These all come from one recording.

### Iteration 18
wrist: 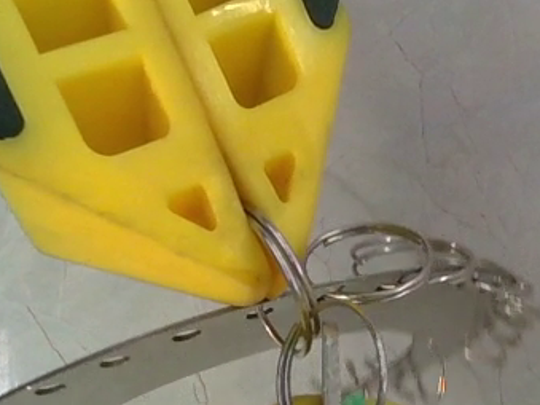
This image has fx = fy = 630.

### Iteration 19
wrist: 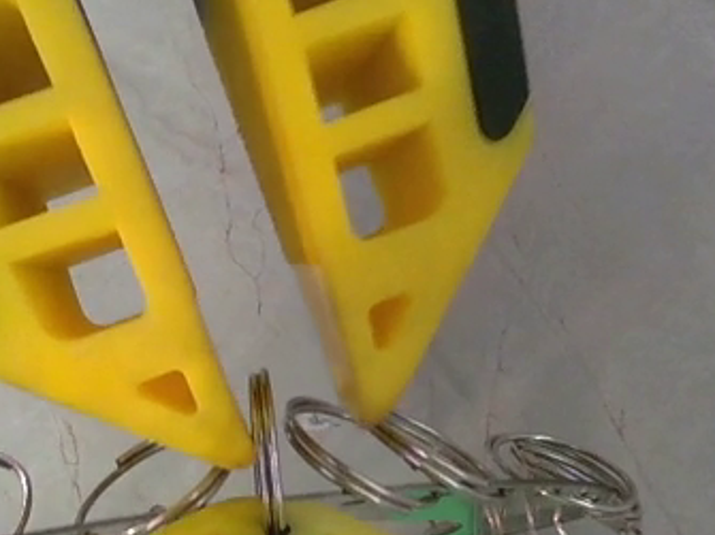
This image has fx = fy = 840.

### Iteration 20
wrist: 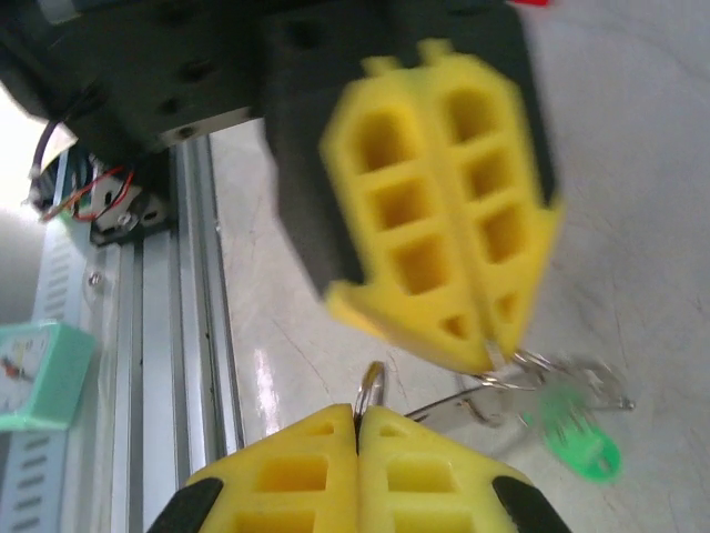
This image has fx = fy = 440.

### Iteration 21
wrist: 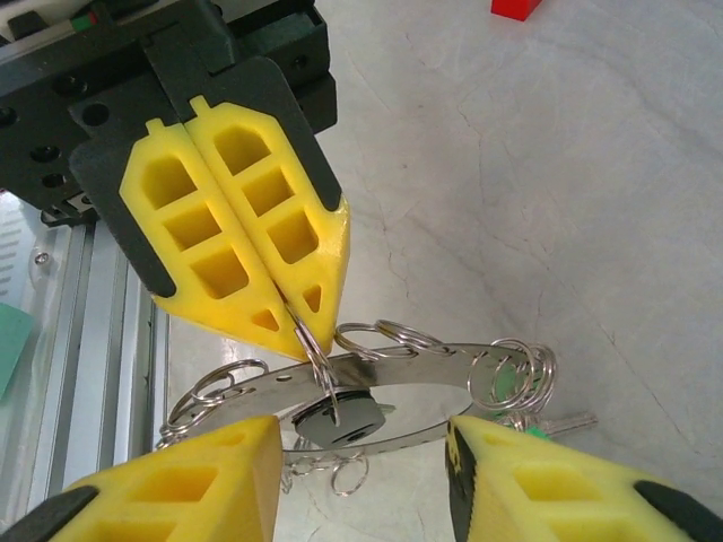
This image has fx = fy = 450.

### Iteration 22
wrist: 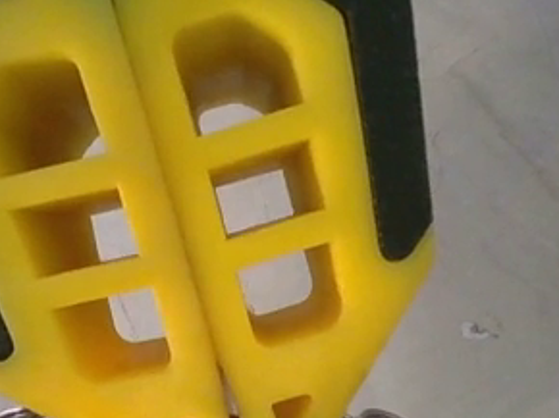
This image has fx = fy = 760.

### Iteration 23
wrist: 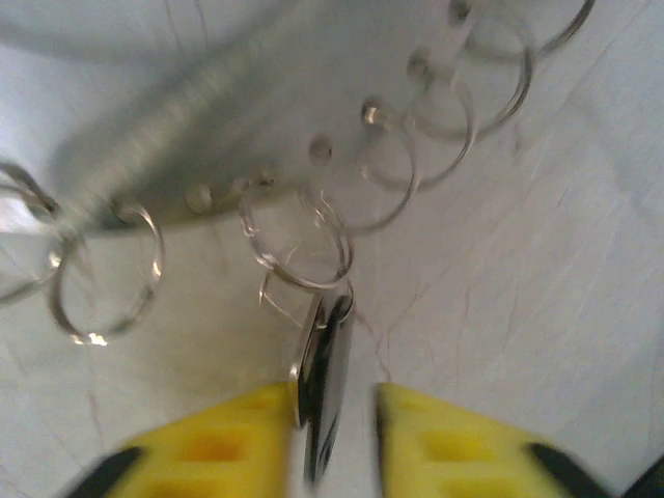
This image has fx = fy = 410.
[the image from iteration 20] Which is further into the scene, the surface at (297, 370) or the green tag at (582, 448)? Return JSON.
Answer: {"estimate": "surface at (297, 370)"}
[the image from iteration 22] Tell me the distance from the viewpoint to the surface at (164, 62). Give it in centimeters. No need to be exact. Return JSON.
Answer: {"estimate_cm": 7}
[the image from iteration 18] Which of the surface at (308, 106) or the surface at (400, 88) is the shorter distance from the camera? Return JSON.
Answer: {"estimate": "surface at (308, 106)"}
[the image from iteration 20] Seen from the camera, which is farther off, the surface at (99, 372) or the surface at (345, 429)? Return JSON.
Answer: {"estimate": "surface at (99, 372)"}
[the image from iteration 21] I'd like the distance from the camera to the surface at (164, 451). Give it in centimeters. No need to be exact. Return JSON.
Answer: {"estimate_cm": 7}
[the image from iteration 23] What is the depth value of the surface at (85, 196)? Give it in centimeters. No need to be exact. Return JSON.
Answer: {"estimate_cm": 7}
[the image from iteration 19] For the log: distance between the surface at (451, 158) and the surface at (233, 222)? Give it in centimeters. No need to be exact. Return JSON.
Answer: {"estimate_cm": 19}
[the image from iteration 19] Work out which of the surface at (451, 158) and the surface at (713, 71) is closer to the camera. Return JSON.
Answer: {"estimate": "surface at (451, 158)"}
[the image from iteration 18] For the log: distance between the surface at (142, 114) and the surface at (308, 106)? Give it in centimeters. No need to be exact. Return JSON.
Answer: {"estimate_cm": 2}
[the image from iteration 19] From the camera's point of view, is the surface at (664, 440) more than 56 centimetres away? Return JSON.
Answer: {"estimate": false}
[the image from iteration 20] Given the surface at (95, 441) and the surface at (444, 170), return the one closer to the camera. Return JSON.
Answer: {"estimate": "surface at (444, 170)"}
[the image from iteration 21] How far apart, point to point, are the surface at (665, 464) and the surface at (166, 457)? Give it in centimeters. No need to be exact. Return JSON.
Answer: {"estimate_cm": 23}
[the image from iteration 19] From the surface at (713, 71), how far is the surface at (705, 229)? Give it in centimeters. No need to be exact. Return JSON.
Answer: {"estimate_cm": 7}
